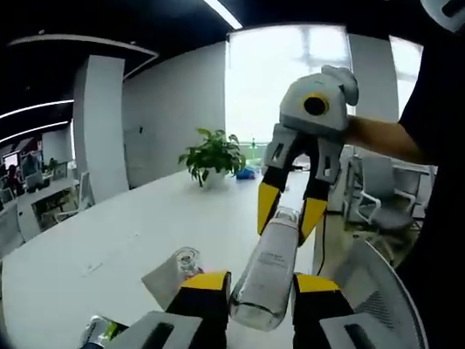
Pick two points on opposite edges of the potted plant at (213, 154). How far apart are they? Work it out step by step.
True size ≈ 28.7 cm
Opposite edges: (191, 177), (227, 141)
Size in the image = sqrt((227 - 191)^2 + (177 - 141)^2) = 51 px
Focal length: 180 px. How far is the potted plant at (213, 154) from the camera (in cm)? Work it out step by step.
Distance from the camera = focal length * true size / size in the image = 180 * 28.7 / 51 = 101.3 cm
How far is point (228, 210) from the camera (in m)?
0.785
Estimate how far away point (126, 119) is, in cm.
295.1
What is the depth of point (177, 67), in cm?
238.4
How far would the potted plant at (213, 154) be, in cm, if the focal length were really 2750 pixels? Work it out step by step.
Distance from the camera = focal length * true size / size in the image = 2750 * 28.7 / 51 = 1547.5 cm
